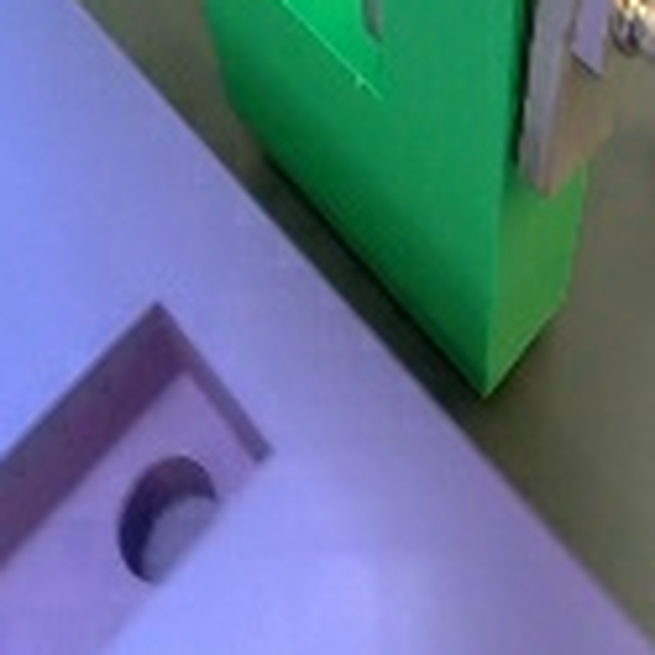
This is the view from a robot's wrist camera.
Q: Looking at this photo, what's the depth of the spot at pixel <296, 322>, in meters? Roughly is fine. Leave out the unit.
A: 0.15
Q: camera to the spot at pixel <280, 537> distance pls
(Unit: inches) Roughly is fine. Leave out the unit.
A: 5
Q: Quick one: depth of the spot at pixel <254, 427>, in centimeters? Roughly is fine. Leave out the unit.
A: 15
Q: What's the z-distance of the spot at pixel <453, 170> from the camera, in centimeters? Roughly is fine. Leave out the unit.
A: 15
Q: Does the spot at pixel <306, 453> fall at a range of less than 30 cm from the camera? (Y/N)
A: Y
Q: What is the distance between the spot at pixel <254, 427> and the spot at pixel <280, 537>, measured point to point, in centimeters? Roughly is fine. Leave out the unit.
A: 2
